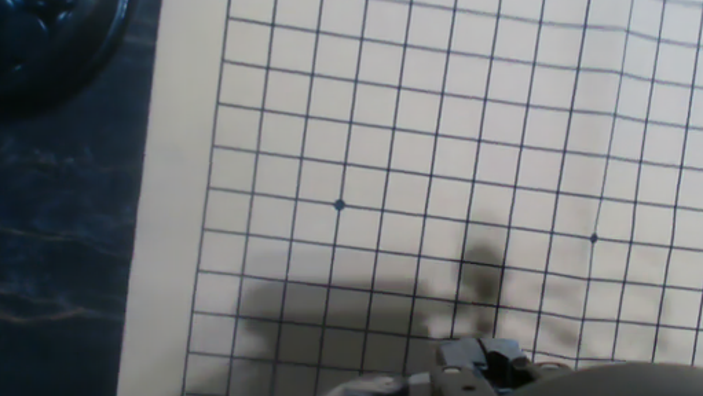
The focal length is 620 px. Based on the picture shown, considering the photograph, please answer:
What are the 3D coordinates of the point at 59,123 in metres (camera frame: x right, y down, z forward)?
(-0.152, -0.039, 0.332)

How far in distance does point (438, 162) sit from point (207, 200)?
12.6cm

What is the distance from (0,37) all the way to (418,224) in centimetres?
22.0

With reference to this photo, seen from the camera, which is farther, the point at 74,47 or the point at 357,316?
the point at 357,316

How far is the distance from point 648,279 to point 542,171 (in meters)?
0.087

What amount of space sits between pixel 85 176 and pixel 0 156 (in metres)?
0.044

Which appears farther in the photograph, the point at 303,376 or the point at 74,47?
the point at 303,376

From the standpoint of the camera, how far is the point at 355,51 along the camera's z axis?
33.6 centimetres

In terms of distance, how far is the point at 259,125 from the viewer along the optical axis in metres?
0.336

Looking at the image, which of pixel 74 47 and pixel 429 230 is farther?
pixel 429 230

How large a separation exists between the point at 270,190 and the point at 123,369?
4.92 inches

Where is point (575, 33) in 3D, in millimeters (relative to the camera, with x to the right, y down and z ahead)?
(122, -89, 339)

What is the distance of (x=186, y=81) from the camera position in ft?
1.095

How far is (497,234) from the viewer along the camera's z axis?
342 mm

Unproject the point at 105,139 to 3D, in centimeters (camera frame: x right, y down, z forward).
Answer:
(-12.9, -3.1, 33.3)

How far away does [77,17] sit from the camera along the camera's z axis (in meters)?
0.290

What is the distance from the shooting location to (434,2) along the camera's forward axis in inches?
13.26

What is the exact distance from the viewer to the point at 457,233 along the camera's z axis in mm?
341

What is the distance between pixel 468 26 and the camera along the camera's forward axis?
13.29 inches

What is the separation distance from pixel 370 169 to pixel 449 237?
57 mm

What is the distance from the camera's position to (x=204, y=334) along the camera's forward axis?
0.339 m
